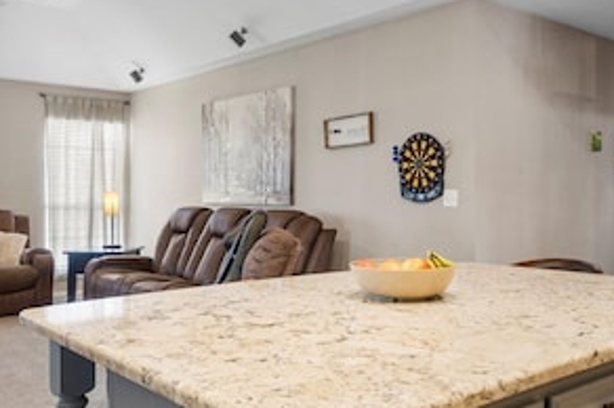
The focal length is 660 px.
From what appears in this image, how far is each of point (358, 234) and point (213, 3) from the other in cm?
234

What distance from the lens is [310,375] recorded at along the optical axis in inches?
43.5

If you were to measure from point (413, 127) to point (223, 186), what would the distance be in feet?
8.62

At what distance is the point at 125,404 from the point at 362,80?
4.03 meters

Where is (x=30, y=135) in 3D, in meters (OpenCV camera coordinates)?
(-3.19, -0.80, 7.93)

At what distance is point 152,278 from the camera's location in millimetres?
5666

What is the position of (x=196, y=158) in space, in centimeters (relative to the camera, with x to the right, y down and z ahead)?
(-118, -49, 727)

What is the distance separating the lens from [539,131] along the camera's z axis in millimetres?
4713

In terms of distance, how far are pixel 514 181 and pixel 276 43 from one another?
239 centimetres

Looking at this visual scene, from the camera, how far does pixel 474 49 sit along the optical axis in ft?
14.1

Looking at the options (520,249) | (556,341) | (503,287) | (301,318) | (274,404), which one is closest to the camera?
(274,404)

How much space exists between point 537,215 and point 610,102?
1.42m

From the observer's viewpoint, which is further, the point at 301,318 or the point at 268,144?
the point at 268,144

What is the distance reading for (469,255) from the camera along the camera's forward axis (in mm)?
4308

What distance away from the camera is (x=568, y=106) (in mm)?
4957

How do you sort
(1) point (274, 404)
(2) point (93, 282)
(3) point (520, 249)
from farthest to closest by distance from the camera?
(2) point (93, 282)
(3) point (520, 249)
(1) point (274, 404)

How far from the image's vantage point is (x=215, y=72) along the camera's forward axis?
6.95 m

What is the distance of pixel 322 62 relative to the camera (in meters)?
5.54

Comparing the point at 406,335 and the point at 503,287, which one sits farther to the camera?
the point at 503,287

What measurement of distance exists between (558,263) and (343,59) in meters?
2.90

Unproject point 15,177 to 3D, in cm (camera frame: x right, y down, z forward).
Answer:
(-332, -30, 785)

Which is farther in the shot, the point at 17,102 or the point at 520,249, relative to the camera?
the point at 17,102

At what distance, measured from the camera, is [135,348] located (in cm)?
131
